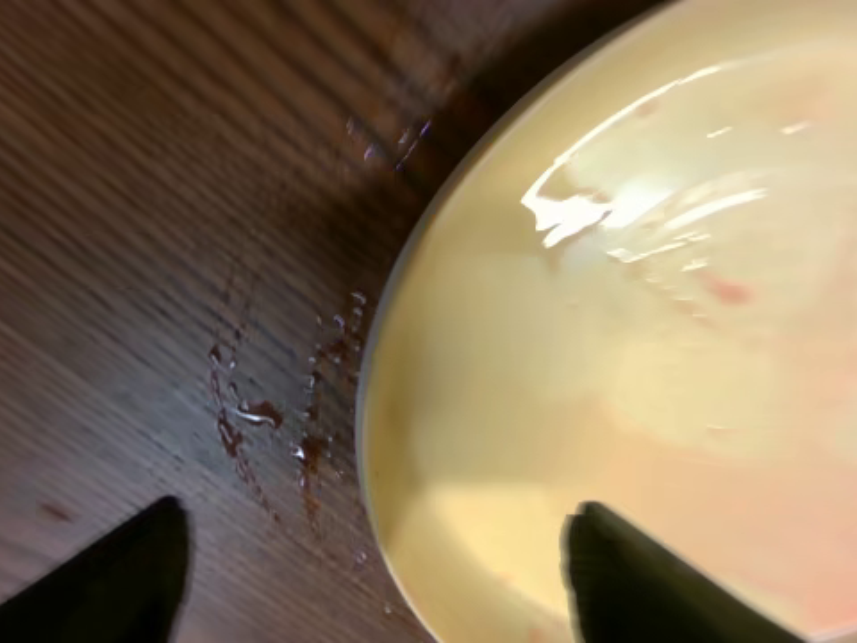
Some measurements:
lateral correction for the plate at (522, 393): Right.
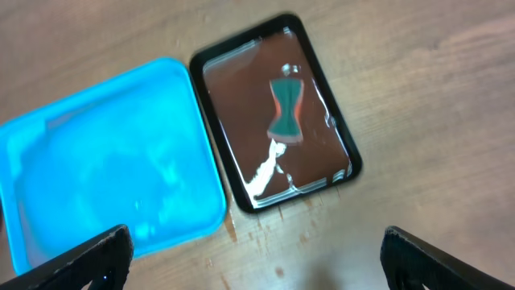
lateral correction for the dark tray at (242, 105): Left.
